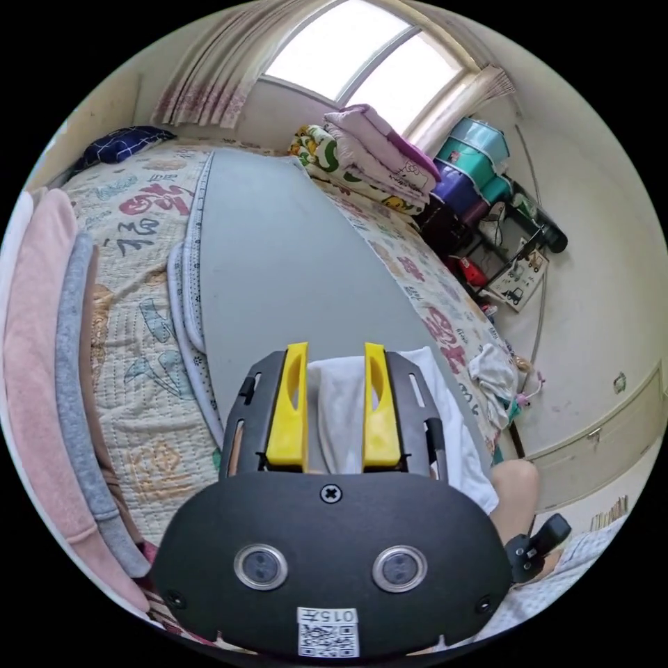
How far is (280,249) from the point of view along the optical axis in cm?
36.7

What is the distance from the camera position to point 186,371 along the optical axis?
198 mm

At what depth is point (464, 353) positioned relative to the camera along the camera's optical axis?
606 millimetres

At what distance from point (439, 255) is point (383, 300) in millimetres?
1969

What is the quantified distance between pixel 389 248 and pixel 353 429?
2.463 feet

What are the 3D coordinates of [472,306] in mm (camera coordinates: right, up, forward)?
(894, 221, 1069)

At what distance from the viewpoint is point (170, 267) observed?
24.1 centimetres

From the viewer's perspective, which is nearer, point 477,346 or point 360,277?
point 360,277

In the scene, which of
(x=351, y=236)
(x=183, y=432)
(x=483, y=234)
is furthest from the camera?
(x=483, y=234)

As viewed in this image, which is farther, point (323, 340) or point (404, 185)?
point (404, 185)

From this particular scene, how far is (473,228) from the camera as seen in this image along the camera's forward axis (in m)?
1.66

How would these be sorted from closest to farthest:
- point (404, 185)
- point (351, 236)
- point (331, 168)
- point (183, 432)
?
point (183, 432) < point (351, 236) < point (331, 168) < point (404, 185)

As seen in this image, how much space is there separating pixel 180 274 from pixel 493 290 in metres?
2.50

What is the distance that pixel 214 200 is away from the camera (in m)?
0.36

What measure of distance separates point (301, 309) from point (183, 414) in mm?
224

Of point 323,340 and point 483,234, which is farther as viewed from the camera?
point 483,234

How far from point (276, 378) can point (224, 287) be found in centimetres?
23.4

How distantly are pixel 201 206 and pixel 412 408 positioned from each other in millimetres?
557

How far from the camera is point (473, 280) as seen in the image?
1.70m

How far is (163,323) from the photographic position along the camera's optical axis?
0.20m

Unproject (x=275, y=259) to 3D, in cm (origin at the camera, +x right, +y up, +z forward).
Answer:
(-11.3, 15.4, 34.3)

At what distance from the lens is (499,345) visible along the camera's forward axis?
966 mm

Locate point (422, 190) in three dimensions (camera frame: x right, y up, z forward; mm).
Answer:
(657, 1119, 1112)
